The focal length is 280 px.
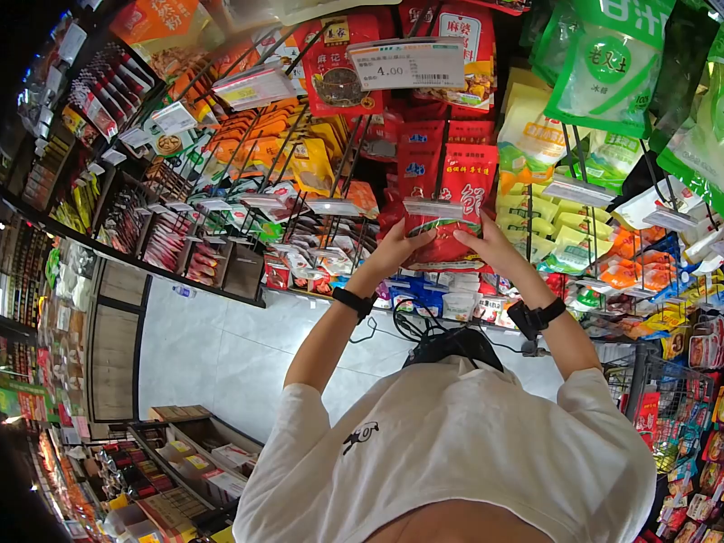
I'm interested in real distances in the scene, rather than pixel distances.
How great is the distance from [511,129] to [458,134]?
112mm

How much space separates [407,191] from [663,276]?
762mm

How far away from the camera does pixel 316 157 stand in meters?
0.540

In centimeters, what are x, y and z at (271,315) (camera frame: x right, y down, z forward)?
(-56.3, 26.5, 165.6)

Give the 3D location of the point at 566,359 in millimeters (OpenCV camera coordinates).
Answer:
(294, 130, 311)

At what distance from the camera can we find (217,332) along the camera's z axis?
1748 mm

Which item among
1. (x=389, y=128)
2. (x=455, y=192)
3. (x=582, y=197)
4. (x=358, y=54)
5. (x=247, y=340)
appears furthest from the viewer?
(x=247, y=340)

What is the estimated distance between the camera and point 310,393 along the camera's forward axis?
358 mm

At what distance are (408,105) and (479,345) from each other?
51.0cm

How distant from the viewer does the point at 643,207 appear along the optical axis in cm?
32.9

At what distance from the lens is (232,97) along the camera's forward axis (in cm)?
21.5

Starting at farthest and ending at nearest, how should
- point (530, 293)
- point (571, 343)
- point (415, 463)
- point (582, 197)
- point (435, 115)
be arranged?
point (435, 115) > point (530, 293) > point (571, 343) > point (582, 197) > point (415, 463)

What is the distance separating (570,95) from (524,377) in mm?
1427

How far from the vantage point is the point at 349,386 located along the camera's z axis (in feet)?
4.624

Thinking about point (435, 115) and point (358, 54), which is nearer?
point (358, 54)

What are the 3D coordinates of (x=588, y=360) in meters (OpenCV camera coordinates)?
(0.317, 0.128, 0.283)

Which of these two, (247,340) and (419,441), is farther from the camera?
(247,340)

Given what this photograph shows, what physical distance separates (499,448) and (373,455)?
11.7 centimetres

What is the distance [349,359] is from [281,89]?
1398 mm

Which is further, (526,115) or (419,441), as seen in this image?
(526,115)

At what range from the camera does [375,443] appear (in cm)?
24.3

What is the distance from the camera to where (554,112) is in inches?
7.84

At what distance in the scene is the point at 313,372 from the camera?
1.256 ft
